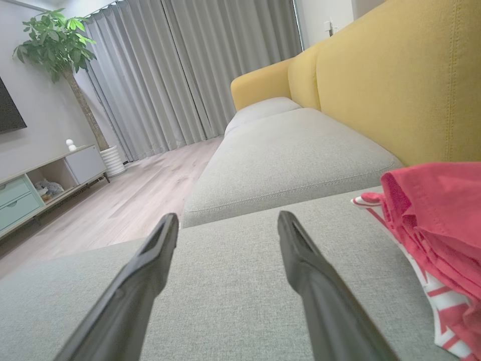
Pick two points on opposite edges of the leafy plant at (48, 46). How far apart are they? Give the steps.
Real span: about 70.8 cm
Edges: (18, 59), (80, 34)
Apparent span = sqrt((80 - 18)^2 + (59 - 34)^2) = 67 px
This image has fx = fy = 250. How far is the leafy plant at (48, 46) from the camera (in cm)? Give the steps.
Distance from the camera = focal length * real span / apparent span = 250 * 70.8 / 67 = 264.2 cm
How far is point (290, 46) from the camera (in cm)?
309.0
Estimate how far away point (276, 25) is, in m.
3.017
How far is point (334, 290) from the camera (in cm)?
7.1
